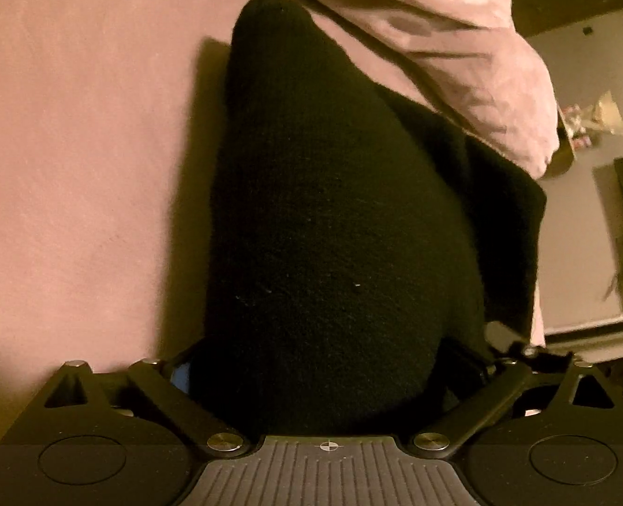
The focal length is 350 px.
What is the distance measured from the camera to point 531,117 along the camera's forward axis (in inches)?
16.72

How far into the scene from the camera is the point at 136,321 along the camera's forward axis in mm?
117

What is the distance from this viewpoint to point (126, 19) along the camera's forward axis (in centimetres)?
13.1

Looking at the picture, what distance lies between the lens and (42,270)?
9.2 centimetres

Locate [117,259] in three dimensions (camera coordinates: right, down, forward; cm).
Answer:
(-7.2, 0.2, 11.6)

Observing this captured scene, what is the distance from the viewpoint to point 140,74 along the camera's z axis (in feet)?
0.443

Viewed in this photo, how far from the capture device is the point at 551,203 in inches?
70.18

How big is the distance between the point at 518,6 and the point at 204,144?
3607mm

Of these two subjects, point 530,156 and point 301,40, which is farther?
point 530,156

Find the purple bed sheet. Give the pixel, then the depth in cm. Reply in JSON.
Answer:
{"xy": [68, 157], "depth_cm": 10.6}

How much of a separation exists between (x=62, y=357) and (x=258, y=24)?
6.31 inches

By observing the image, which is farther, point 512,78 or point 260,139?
point 512,78

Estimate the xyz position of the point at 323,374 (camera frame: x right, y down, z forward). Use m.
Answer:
(0.003, 0.035, 0.096)

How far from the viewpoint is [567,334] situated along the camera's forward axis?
1.416m

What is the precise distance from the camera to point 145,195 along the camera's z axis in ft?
0.425

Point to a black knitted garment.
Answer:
[336,227]

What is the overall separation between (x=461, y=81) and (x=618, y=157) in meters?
2.044

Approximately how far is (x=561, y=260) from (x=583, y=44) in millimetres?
1821

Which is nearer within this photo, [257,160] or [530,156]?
[257,160]
